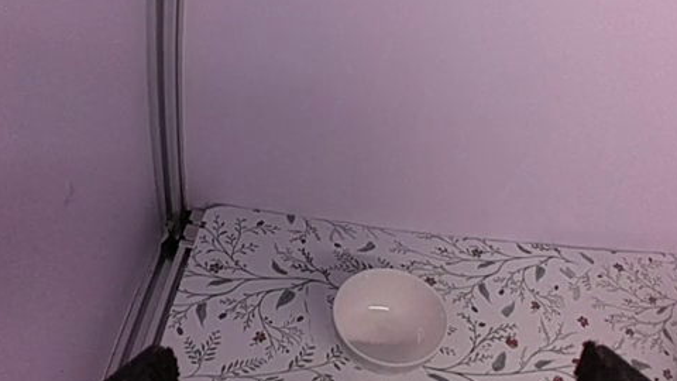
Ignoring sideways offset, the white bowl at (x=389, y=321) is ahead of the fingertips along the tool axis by 29.2 cm.
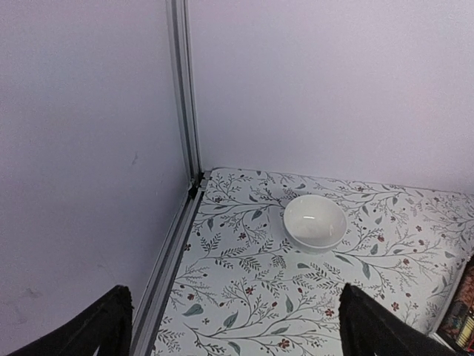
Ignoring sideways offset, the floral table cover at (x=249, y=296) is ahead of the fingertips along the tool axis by 19.6 cm.
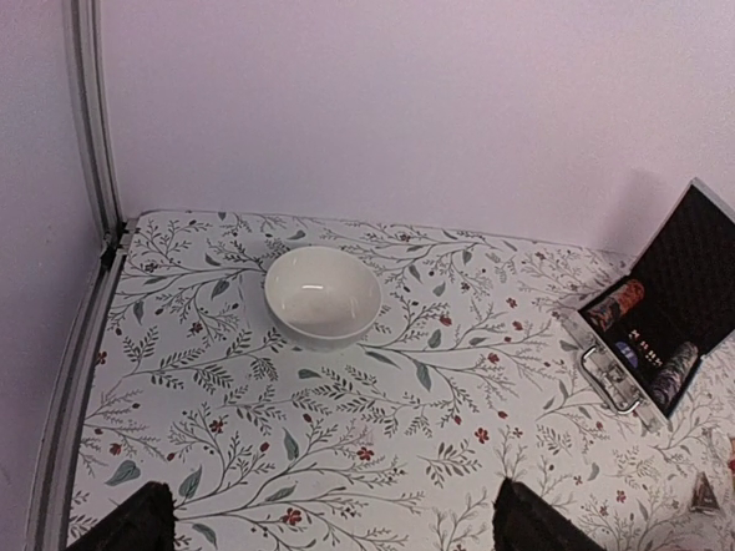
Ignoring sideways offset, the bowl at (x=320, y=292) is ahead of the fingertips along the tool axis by 35.0 cm.
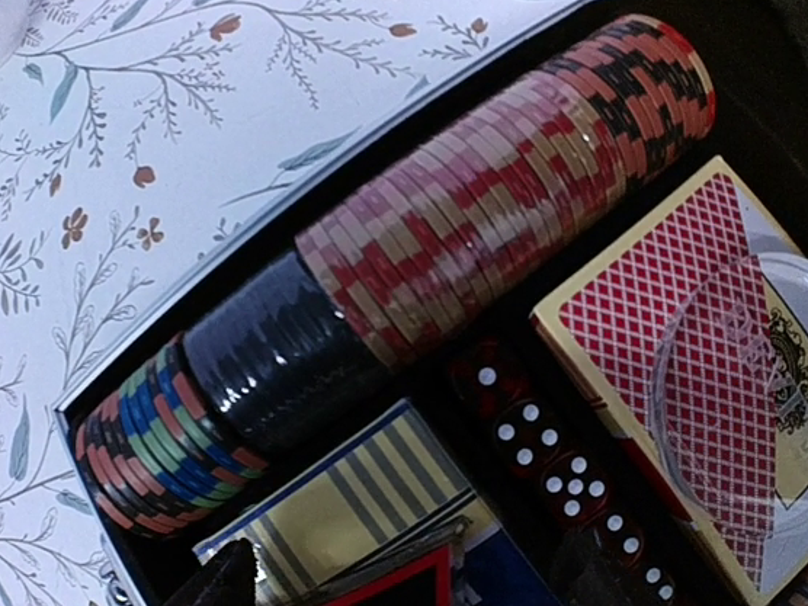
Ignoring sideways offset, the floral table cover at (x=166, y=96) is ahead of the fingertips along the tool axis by 13.4 cm.
